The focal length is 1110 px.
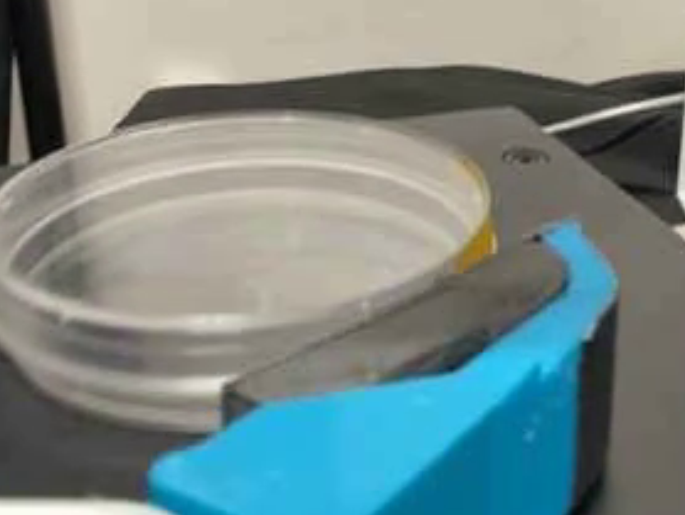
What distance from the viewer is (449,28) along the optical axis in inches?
34.40

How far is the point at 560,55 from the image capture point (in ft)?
2.901

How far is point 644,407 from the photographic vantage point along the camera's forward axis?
164 mm

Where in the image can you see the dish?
(227, 255)

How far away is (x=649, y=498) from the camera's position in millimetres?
149
